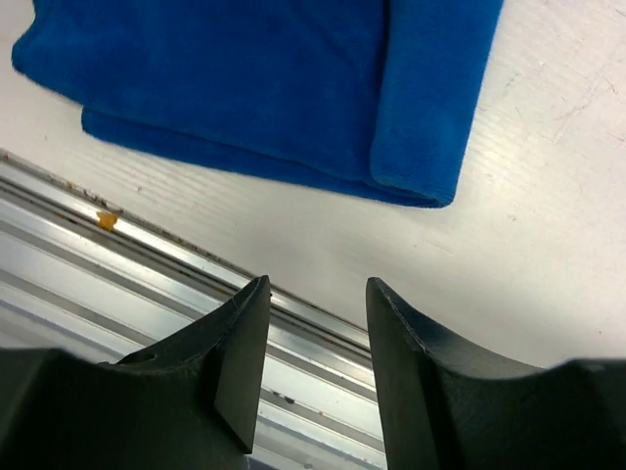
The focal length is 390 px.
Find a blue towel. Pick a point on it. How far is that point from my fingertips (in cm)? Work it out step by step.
Where the fingertips would meet: at (317, 287), depth ≈ 14.9 cm
Blue towel: at (348, 97), depth ≈ 19.4 cm
Forward = object depth − fingertip depth = 19.4 − 14.9 = 4.5 cm
Right of the fingertips ≈ 1.5 cm
Down from the fingertips ≈ -9.1 cm
Distance = √(forward² + right² + down²) = √(4.5² + 1.5² + (-9.1)²) = 10.3 cm
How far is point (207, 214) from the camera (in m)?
0.221
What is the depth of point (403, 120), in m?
0.174
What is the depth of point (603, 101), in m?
0.200
